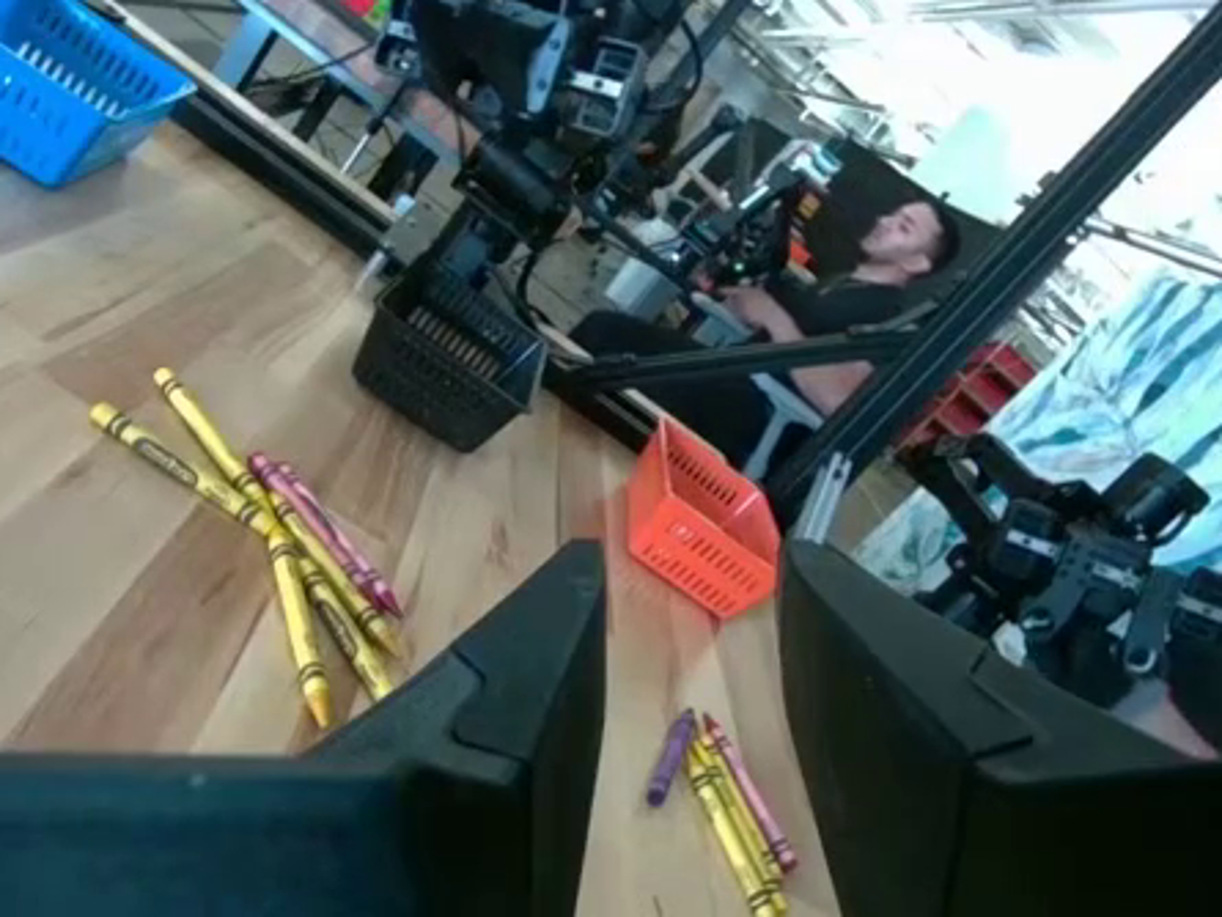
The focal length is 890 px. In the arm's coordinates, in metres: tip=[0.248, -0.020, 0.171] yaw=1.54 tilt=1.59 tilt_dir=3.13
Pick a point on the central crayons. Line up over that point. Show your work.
Central crayons: pixel (273, 547)
Where the gripper would land: below the picture
Error right in the picture ~ -0.057 m
Error up in the picture ~ 0.237 m
Picture right, in the arm's axes = (cos(yaw), sin(yaw)) = (cos(1.54), sin(1.54)) = (0.031, 1.000)
Picture up, in the arm's axes = (-sin(yaw), cos(yaw)) = (-1.000, 0.031)
Move = error right * picture right + error up * picture up = -0.057 * (0.031, 1.000) + 0.237 * (-1.000, 0.031) = (-0.239, -0.050) m
Target = tip + move = (0.248, -0.020) + (-0.239, -0.050) = (0.009, -0.070) m
Distance to move = sqrt((-0.239)**2 + (-0.050)**2) = 0.244 m
Lined up before the move (within 0.02 m)? 0.244 >= 0.02, so no
